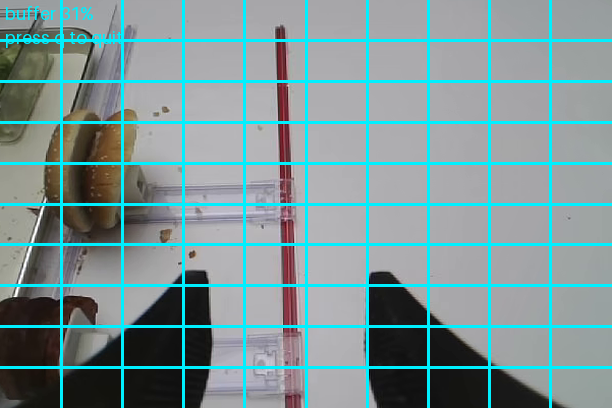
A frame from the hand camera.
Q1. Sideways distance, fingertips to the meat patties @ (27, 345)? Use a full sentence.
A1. The TCP must translate sideways to align with the meat patties @ (27, 345), by 143 mm to the left.

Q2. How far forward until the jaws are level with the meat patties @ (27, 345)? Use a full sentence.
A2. Counting only the direction the gripper points, the meat patties @ (27, 345) are ahead of the jaw tips by 117 mm.

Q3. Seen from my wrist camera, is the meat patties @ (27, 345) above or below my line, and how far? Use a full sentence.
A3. The up/down offset of the meat patties @ (27, 345) from the tool axis, in the gripper's frame, is 121 mm down.

